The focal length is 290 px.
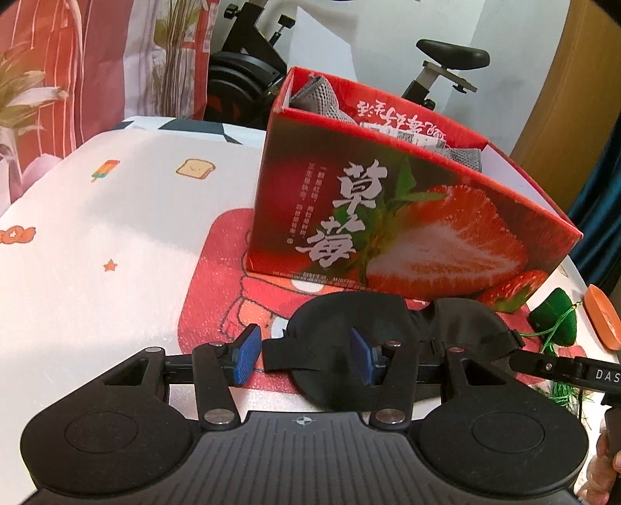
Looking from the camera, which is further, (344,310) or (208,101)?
(208,101)

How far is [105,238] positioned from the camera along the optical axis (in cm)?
21.1

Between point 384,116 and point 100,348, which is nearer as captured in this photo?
point 100,348

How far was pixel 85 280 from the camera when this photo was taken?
178 mm

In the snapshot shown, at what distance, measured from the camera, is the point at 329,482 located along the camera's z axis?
0.136ft

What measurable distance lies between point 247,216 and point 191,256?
76 mm

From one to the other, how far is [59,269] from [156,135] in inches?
10.84

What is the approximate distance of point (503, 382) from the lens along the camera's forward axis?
66 millimetres

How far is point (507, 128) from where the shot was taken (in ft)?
2.148

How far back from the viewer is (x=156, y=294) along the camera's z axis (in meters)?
0.192

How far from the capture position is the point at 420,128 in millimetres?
348

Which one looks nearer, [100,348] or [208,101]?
[100,348]

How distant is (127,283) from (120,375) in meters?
0.139

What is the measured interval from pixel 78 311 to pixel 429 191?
0.256m

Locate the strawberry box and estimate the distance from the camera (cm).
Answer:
(408, 218), 18.8 cm

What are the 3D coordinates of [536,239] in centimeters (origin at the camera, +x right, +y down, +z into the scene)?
(20.5, -2.0, 19.5)

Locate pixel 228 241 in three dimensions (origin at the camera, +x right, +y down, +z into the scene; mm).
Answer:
(-66, -18, 248)

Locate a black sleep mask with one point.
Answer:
(388, 334)

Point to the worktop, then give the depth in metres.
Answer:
[97, 233], 0.212 metres

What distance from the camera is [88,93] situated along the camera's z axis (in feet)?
0.904
